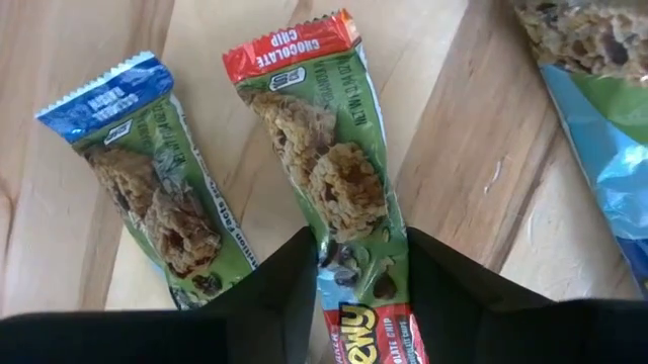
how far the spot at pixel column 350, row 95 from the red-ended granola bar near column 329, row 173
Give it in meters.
0.020 m
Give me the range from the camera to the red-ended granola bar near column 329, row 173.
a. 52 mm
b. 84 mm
b
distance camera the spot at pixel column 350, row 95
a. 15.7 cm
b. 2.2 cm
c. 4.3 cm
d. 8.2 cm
d
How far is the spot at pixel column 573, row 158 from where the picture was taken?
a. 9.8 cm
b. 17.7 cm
a
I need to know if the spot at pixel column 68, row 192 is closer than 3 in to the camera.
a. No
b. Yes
a
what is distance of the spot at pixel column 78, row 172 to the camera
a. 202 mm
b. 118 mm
b
